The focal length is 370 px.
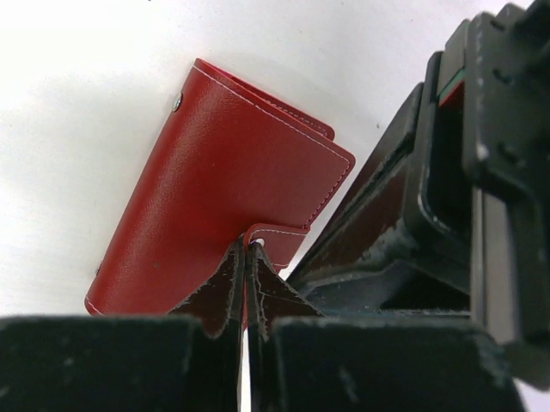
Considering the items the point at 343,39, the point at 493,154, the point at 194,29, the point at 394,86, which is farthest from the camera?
the point at 394,86

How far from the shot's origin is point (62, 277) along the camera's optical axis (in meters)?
0.140

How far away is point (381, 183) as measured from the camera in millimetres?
93

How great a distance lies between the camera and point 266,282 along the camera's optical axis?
0.324 feet

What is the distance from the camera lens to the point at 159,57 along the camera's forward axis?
4.60 inches

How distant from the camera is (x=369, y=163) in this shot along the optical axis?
119 mm

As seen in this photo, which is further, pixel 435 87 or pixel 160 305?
pixel 160 305

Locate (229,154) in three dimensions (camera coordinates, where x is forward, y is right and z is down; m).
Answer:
(0.134, -0.017, -0.019)

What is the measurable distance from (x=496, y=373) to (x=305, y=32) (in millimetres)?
128

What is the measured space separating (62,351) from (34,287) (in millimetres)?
131

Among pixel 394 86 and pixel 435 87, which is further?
pixel 394 86

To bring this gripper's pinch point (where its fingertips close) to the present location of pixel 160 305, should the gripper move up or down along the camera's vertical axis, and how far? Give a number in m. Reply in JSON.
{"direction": "down", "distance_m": 0.026}

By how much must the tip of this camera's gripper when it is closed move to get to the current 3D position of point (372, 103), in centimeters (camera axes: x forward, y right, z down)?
(1.5, 5.4, -6.2)

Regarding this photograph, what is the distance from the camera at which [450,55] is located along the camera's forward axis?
8.8 cm

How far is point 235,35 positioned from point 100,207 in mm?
78

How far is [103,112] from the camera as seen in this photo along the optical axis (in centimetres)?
11.7

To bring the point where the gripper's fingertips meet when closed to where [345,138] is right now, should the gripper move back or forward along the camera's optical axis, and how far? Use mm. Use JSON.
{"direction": "forward", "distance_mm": 19}

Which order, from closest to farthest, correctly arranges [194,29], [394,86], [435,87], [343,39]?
[435,87] → [194,29] → [343,39] → [394,86]

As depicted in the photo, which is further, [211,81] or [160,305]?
[160,305]

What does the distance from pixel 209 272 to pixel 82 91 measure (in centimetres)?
8.4

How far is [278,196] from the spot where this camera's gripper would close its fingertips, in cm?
2.5

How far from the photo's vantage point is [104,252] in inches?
5.62

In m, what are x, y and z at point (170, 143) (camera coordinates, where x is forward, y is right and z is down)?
(0.128, -0.037, -0.022)

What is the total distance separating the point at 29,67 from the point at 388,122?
14.2 centimetres

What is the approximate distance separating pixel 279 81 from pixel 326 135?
33 mm

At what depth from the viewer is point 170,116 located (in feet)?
0.417

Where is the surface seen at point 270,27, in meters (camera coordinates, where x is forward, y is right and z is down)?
(0.128, -0.002, -0.061)
